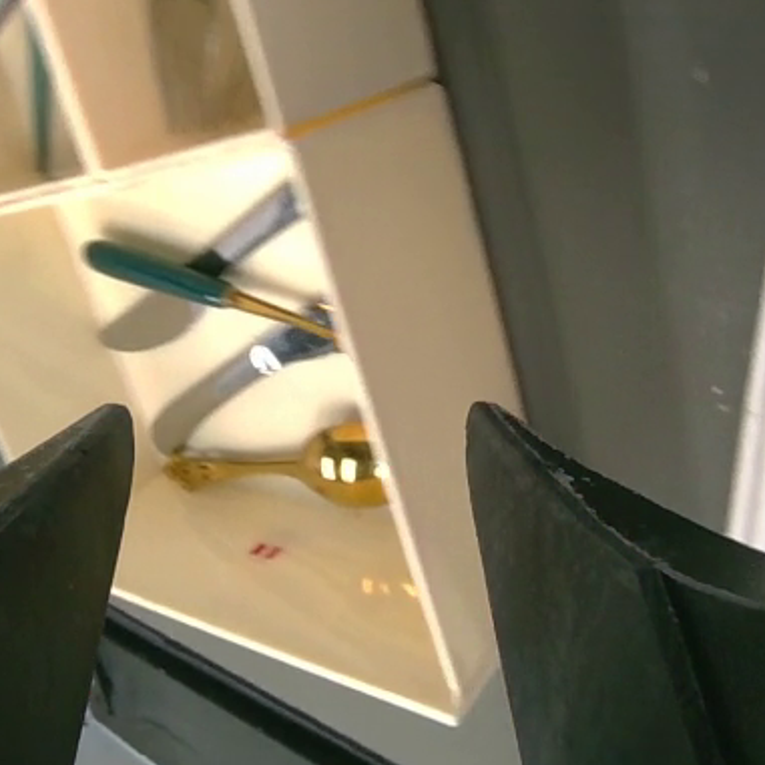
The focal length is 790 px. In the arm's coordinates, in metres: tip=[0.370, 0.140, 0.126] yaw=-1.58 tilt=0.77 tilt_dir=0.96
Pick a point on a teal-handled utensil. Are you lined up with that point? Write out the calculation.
Teal-handled utensil: at (123, 264)
Going straight down, the gripper lands at: (541, 249)
Error right in the image: about -0.173 m
Error up in the image: about -0.048 m
Image right, in the arm's axes = (cos(yaw), sin(yaw)) = (cos(-1.58), sin(-1.58)) = (-0.009, -1.000)
Image up, in the arm's axes = (-sin(yaw), cos(yaw)) = (1.000, -0.009)
Move = error right * image right + error up * image up = -0.173 * (-0.009, -1.000) + (-0.048) * (1.000, -0.009) = (-0.046, 0.173) m
Goal = tip + move = (0.370, 0.140) + (-0.046, 0.173) = (0.324, 0.313) m
Distance to move = sqrt((-0.046)^2 + 0.173^2) = 0.179 m
Lined up (within 0.02 m)? 0.179 >= 0.02, so no
